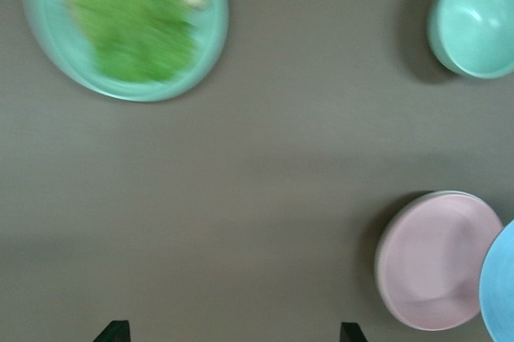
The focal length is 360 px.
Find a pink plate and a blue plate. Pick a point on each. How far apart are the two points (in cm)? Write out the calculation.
Pink plate: pixel (432, 248), depth ≈ 51.8 cm
Blue plate: pixel (57, 33), depth ≈ 38.2 cm
Gap across the image ≈ 53.5 cm
Depth gap = 51.8 - 38.2 = 13.6 cm
Total distance = sqrt(gap across the image^2 + depth gap^2) = sqrt(53.5^2 + 13.6^2) = 55.2 cm
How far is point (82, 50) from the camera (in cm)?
39.2
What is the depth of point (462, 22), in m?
0.455
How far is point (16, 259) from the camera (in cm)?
43.4
